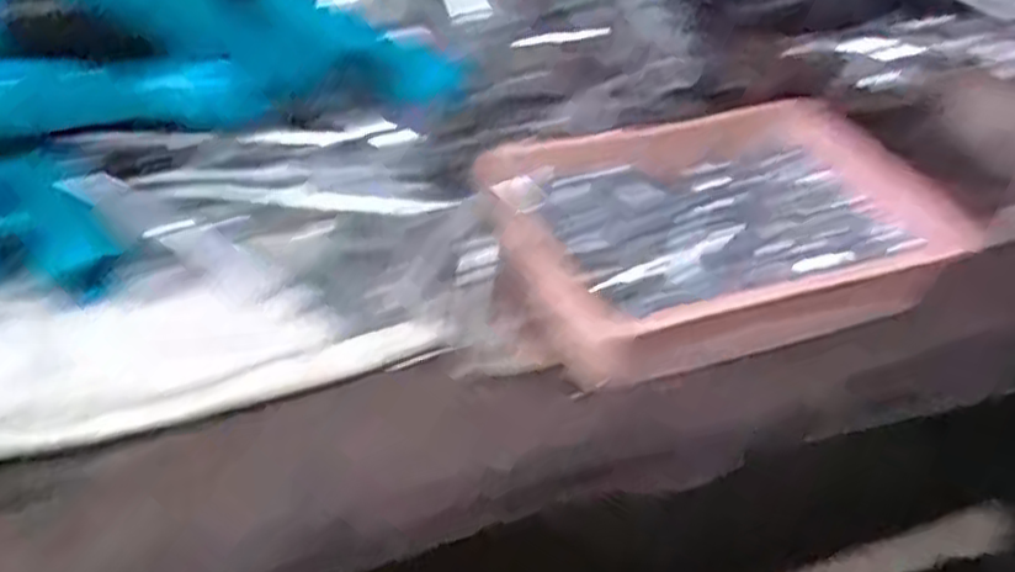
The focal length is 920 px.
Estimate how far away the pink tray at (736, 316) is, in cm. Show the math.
Endpoints: (496, 303), (976, 221)
True span ≈ 23.9 cm
Span in the image = √((976 − 496)² + (303 − 221)²) = 487 px
Distance = focal length × true span / span in the image = 920 × 23.9 / 487 = 45.1 cm
